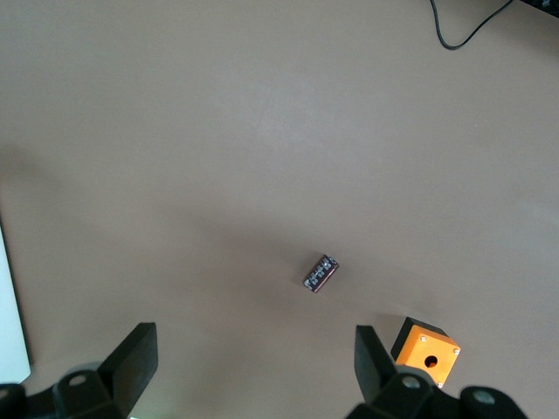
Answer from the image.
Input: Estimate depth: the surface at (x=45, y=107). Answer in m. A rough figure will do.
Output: 0.56 m
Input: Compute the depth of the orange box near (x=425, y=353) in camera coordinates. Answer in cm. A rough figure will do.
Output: 54 cm
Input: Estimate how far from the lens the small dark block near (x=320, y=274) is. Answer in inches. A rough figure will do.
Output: 22 in
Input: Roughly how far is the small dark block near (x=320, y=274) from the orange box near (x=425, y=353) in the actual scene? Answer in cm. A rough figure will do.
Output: 21 cm
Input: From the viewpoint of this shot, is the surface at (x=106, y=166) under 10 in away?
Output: no
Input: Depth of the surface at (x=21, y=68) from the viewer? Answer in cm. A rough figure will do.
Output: 55 cm
